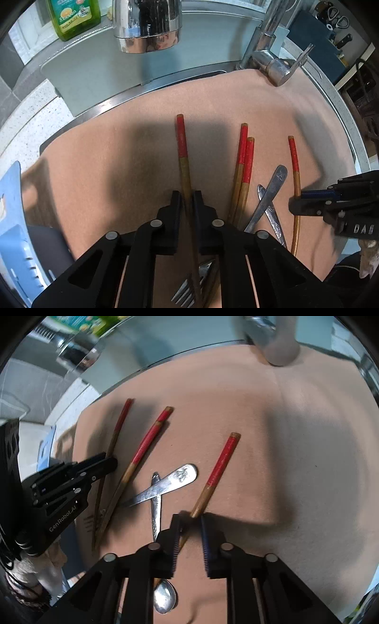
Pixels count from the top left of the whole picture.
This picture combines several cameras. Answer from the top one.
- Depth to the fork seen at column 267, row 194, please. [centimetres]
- 13.0 centimetres
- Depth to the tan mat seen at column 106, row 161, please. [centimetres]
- 12.9 centimetres
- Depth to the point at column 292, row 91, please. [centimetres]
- 18.8 centimetres
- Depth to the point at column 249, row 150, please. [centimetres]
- 13.8 centimetres
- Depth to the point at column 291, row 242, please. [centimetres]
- 11.4 centimetres
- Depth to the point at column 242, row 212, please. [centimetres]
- 12.2 centimetres
